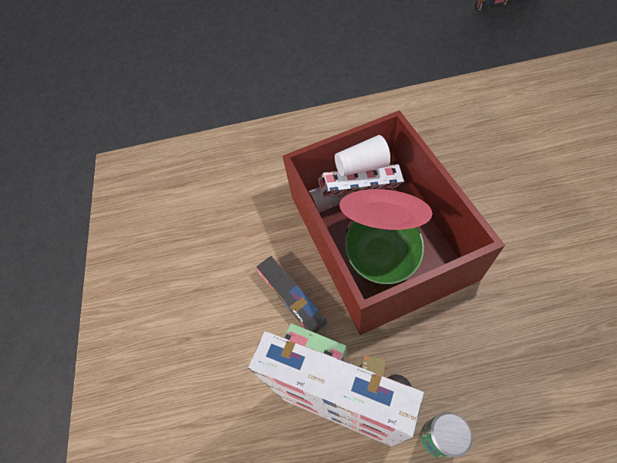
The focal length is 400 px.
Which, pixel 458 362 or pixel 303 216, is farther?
pixel 303 216

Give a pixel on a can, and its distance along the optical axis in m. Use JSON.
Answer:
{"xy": [446, 435], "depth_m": 0.652}

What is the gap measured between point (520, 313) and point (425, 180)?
0.352 m

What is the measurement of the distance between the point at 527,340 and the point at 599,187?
0.454 metres

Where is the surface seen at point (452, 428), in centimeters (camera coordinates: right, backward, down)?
(23.4, -65.6, 32.1)

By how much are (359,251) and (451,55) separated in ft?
7.138

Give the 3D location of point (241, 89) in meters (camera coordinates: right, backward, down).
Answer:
(-0.429, -2.592, -0.911)

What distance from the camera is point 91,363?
89.5cm

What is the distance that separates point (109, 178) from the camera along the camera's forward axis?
1161mm

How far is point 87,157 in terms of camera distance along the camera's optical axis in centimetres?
242.9

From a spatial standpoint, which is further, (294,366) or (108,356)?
(108,356)

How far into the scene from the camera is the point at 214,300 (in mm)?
941

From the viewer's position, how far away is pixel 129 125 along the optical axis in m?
2.531

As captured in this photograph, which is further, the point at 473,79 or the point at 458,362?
the point at 473,79

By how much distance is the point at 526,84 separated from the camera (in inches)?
46.63

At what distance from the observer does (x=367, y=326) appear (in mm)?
834

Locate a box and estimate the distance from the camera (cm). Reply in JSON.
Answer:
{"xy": [338, 390], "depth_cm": 51.3}

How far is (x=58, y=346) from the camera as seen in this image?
1.848 meters

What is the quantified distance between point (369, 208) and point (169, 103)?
216.2 cm
